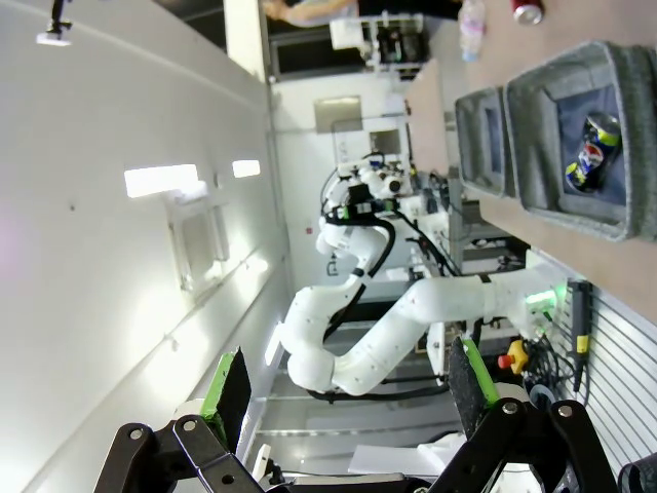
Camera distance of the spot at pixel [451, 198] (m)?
1.83m

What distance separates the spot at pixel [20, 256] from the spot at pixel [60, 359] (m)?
0.53m

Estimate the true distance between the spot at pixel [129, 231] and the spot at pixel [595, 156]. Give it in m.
2.41m

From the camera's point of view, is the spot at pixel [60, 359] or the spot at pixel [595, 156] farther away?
The spot at pixel [60, 359]

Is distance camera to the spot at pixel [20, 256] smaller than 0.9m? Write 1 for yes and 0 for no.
0

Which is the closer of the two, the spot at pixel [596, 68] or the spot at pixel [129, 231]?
The spot at pixel [596, 68]

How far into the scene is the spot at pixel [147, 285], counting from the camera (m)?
2.32m

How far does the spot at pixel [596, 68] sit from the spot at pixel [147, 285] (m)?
2.54m

